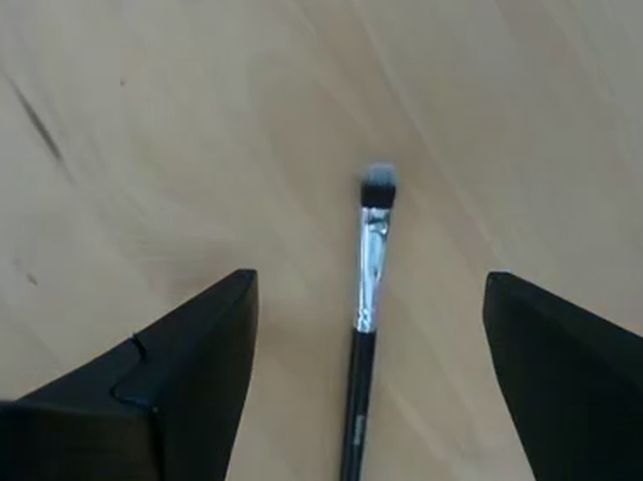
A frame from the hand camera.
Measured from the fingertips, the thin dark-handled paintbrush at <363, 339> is 7.8cm away.
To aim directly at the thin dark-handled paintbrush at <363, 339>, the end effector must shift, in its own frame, down.
